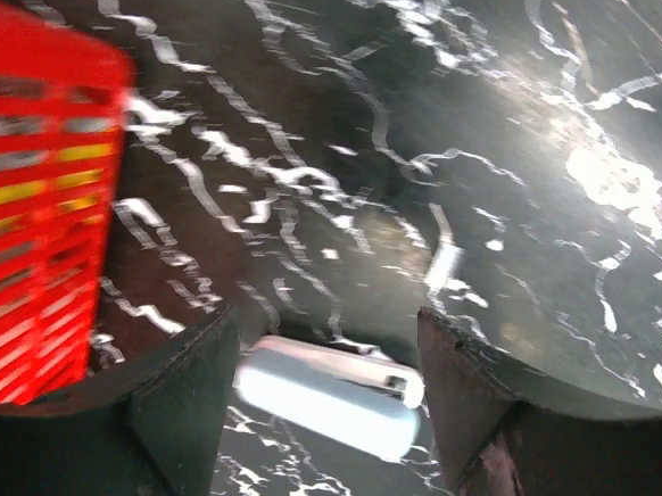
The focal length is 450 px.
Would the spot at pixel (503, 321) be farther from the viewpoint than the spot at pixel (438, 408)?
Yep.

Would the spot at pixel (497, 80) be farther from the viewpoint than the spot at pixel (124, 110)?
Nope.

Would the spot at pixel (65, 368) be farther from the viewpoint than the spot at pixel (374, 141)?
Yep.

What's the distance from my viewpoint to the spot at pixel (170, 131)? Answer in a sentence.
The camera depth at the spot at pixel (170, 131) is 10.1 in.

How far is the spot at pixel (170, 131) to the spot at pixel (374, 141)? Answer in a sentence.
The vector from the spot at pixel (170, 131) to the spot at pixel (374, 141) has a length of 4.7 in.

